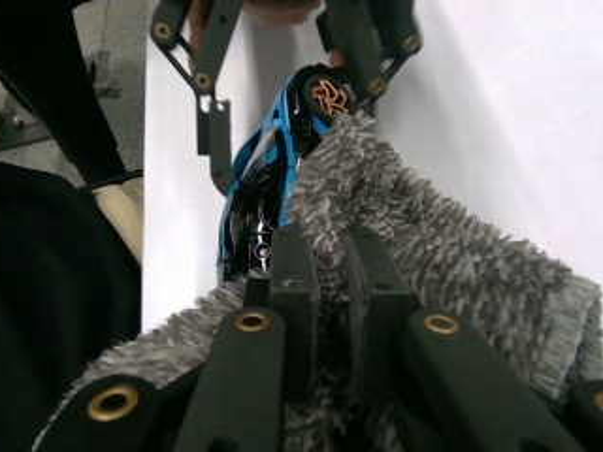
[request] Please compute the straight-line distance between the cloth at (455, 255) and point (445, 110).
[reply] 14.1 centimetres
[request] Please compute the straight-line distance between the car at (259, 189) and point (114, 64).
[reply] 146.6 centimetres
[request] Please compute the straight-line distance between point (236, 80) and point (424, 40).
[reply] 11.3 centimetres
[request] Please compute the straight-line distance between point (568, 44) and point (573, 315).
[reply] 19.9 centimetres
